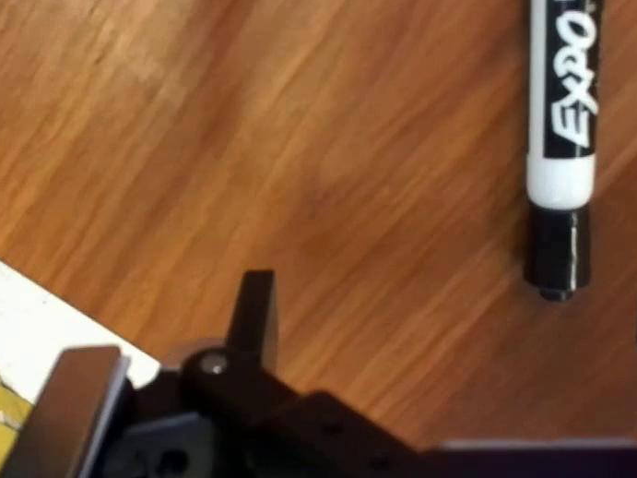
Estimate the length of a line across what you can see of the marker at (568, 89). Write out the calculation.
Actual size ≈ 1.7 cm
Endpoints: (527, 88), (596, 90)
Size in pixels = sqrt((596 - 527)^2 + (90 - 88)^2) = 69 px
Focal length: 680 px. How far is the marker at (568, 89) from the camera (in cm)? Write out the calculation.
Distance from the camera = focal length * actual size / size in pixels = 680 * 1.7 / 69 = 16.8 cm
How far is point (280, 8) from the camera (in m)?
0.183
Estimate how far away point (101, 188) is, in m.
0.203
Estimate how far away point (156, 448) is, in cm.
11.1
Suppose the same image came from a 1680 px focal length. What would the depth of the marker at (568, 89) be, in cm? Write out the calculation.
Distance from the camera = focal length * actual size / size in pixels = 1680 * 1.7 / 69 = 41.4 cm
